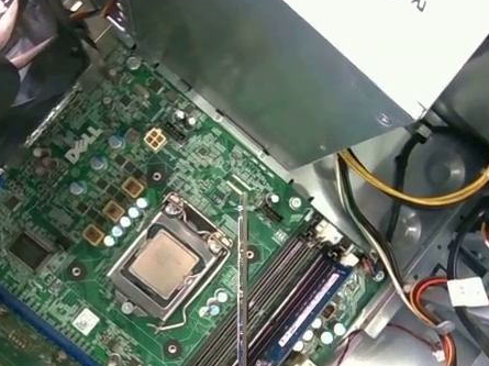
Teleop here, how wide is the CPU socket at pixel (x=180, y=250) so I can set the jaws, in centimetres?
Maybe 6.7 cm.
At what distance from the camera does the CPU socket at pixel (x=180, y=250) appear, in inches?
Depth: 10.3 in.
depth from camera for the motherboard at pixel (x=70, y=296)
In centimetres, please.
26.1 cm.
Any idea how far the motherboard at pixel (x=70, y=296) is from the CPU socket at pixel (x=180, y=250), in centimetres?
About 7.2 cm.
